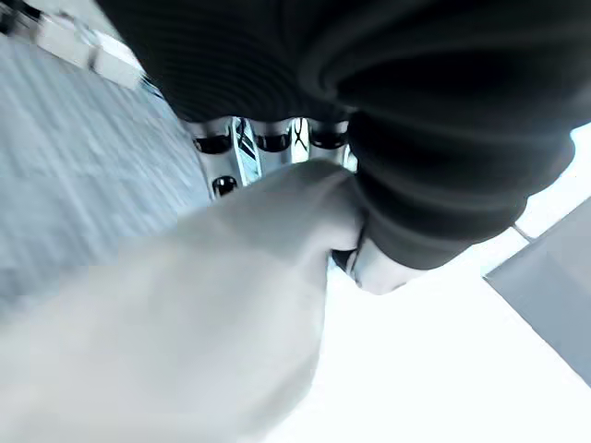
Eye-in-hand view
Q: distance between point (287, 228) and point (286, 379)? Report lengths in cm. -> 7.0
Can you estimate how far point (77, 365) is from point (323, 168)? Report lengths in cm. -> 12.1
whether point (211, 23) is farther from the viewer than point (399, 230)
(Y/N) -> N
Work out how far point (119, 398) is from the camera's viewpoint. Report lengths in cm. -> 10.3
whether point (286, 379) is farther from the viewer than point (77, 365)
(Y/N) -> Y
